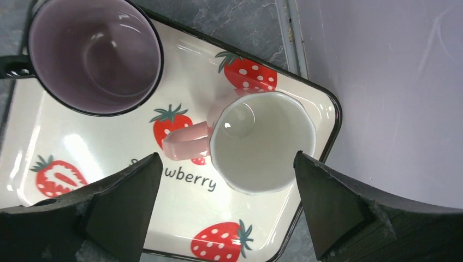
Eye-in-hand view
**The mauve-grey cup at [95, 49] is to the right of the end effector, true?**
No

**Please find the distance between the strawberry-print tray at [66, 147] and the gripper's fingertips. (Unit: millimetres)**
208 millimetres

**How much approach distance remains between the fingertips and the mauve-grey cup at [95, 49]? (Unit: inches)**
5 inches

